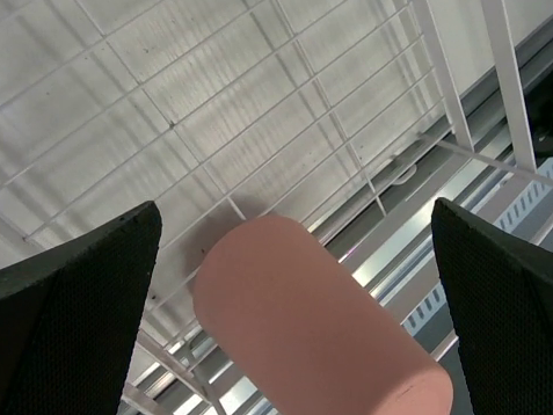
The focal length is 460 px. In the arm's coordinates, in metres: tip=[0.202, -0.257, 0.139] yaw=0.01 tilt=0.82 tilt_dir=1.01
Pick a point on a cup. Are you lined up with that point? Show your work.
Cup: pixel (314, 326)
Spot straight below the gripper: (180, 142)
Gap right in the picture ≈ 0.031 m
Gap up in the picture ≈ -0.074 m
Picture right, in the arm's axes = (cos(yaw), sin(yaw)) = (cos(0.01), sin(0.01)) = (1.000, 0.010)
Picture up, in the arm's axes = (-sin(yaw), cos(yaw)) = (-0.010, 1.000)
Move = gap right × picture right + gap up × picture up = 0.031 × (1.000, 0.010) + (-0.074) × (-0.010, 1.000) = (0.032, -0.074) m
Target = tip + move = (0.202, -0.257) + (0.032, -0.074) = (0.234, -0.331) m
Length of the move = √(0.032² + (-0.074)²) = 0.081 m
Lined up (within 0.02 m)? 0.081 ≥ 0.02, so no
